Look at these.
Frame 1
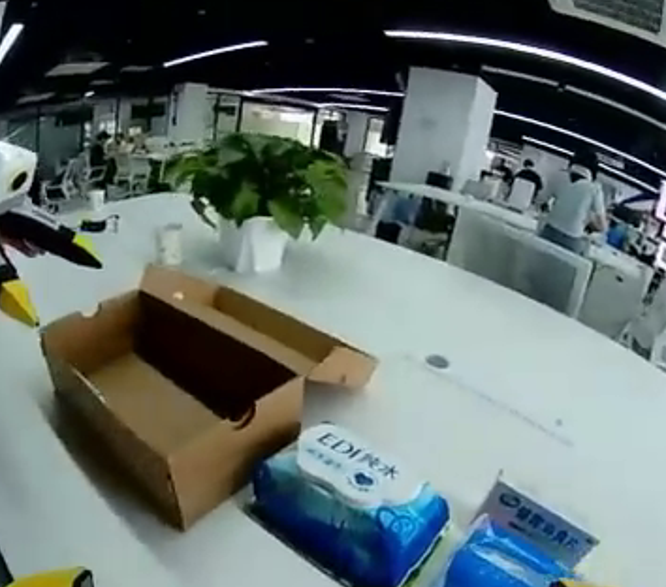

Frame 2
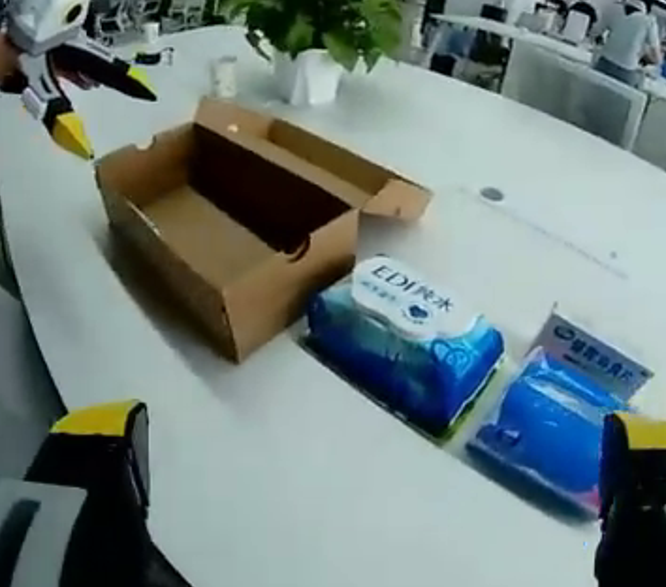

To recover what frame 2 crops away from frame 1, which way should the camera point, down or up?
up
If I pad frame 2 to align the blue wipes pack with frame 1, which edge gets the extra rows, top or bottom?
top
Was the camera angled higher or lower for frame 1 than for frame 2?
higher
